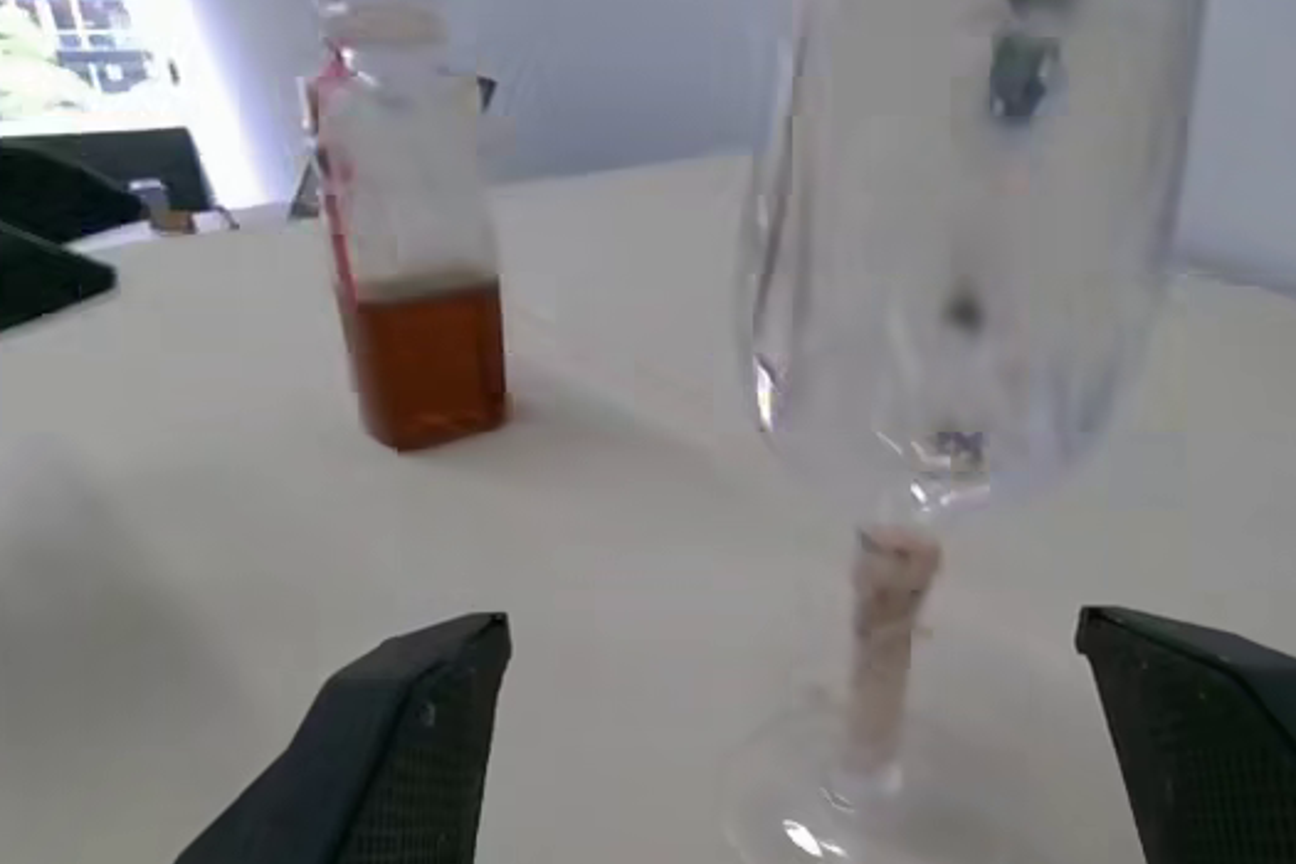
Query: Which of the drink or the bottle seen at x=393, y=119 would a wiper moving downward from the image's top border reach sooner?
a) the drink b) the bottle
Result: b
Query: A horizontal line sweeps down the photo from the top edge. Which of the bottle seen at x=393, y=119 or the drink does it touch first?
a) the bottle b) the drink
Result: a
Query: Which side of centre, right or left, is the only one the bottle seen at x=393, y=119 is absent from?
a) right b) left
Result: a
